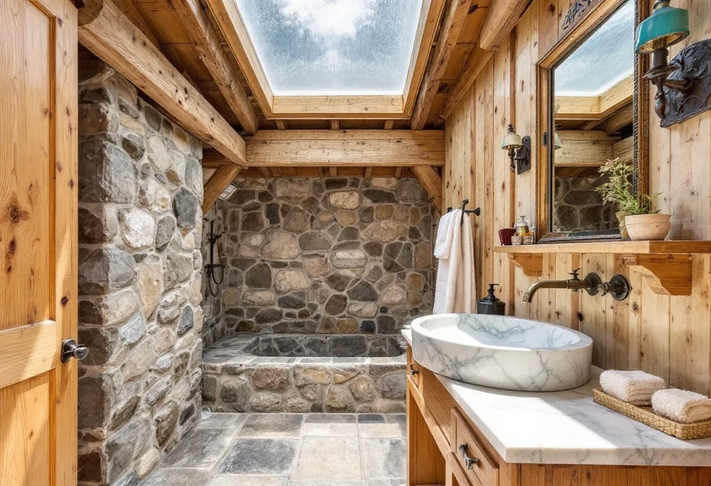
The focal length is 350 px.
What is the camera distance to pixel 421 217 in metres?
3.83

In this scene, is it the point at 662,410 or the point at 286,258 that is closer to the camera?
the point at 662,410

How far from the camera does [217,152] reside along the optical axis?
9.82 ft

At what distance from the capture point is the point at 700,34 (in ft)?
2.64

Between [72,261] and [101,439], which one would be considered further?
[101,439]

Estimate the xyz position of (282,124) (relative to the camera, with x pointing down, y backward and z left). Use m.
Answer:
(-0.98, -2.90, 0.60)

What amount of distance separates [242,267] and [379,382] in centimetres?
197

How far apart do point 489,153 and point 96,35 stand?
1851 millimetres

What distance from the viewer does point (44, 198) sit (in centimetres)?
110

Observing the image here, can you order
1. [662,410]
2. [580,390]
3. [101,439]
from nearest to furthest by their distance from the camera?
[662,410]
[580,390]
[101,439]

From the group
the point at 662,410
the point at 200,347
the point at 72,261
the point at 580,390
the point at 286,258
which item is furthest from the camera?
the point at 286,258

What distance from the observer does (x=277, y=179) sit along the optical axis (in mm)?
3777

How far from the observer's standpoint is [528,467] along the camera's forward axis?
0.69 metres

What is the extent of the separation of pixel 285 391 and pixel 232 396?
0.40 metres

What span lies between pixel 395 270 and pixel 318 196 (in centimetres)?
115

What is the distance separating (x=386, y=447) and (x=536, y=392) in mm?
1564

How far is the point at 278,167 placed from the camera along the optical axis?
3.57 m

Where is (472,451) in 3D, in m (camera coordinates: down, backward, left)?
(0.52, -0.88, -0.29)

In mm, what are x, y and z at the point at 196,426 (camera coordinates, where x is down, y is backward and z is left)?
(1258, -2430, 1089)

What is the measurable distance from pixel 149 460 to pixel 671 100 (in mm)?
2624

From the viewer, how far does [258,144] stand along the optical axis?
9.85ft

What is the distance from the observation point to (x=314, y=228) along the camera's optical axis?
3787 mm

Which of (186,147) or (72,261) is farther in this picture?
(186,147)
